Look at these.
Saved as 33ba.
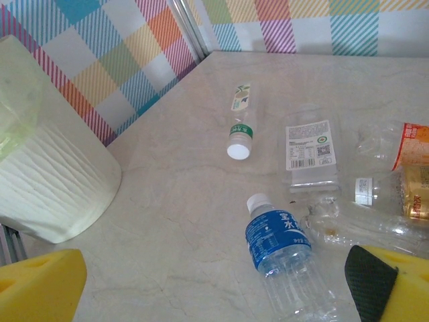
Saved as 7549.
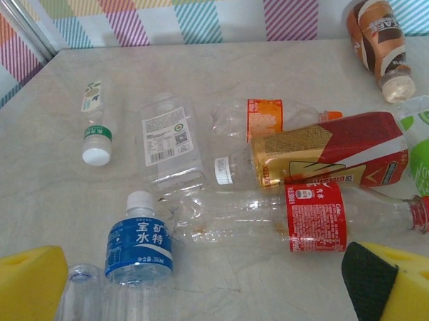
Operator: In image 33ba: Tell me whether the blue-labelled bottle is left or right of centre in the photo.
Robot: right
